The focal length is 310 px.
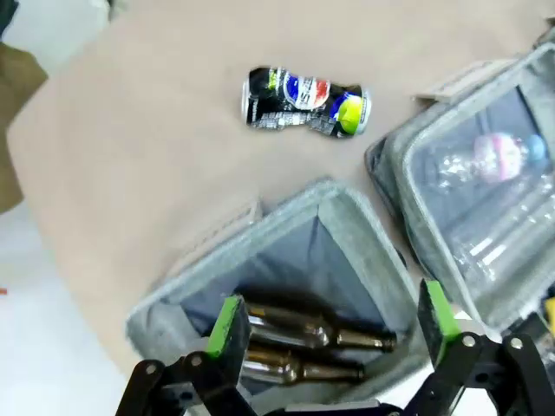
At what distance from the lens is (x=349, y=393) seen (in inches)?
12.19

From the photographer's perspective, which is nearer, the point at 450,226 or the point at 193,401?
the point at 193,401

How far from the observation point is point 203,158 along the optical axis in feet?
1.189

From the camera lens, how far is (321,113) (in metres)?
0.309

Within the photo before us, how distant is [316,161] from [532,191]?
29.9cm

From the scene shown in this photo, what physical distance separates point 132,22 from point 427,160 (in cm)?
43.3

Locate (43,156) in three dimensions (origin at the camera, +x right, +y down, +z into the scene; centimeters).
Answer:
(-35.7, -8.6, 37.9)

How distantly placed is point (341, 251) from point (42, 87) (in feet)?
1.676

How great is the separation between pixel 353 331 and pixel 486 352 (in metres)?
0.260

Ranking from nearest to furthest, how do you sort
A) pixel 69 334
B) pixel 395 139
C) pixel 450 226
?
1. pixel 395 139
2. pixel 450 226
3. pixel 69 334

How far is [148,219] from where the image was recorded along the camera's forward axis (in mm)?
374

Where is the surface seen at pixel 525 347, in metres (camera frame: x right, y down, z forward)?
(0.085, 0.046, 0.077)

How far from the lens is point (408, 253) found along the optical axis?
1.164 feet

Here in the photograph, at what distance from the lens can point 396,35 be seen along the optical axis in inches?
13.17

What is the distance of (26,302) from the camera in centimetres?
54.8

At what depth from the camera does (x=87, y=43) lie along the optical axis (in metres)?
0.360

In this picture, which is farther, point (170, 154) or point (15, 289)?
point (15, 289)

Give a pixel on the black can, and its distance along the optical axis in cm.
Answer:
[305,101], 30.4 cm
